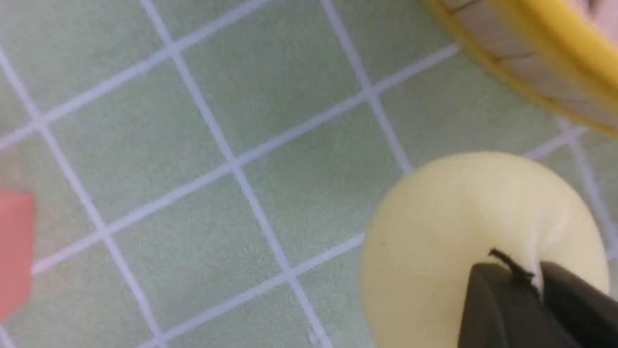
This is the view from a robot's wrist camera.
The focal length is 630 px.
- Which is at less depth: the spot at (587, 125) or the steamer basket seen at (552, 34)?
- the steamer basket seen at (552, 34)
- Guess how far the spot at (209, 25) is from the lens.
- 188 mm
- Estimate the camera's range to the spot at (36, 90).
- 191 mm
